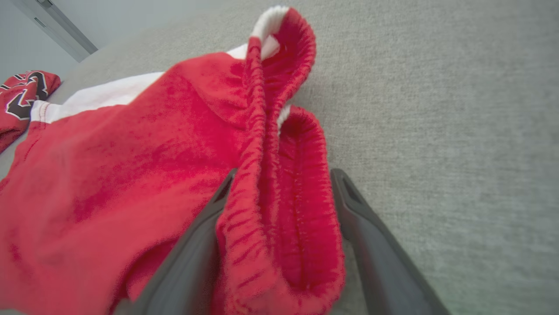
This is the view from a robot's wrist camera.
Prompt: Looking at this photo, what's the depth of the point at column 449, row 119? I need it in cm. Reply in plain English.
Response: In this image, the depth of the point at column 449, row 119 is roughly 9.1 cm.

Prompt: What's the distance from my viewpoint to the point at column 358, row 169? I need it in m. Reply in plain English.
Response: In camera coordinates, the point at column 358, row 169 has a depth of 0.092 m.

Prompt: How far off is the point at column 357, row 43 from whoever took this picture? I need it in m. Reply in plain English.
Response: The point at column 357, row 43 sits 0.135 m from the camera.

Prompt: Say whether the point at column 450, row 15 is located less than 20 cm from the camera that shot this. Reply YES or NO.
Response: YES

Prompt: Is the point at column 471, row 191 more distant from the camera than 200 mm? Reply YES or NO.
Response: NO

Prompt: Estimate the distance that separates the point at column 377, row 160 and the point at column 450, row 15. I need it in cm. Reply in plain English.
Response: The direct distance between the point at column 377, row 160 and the point at column 450, row 15 works out to 11.0 cm.

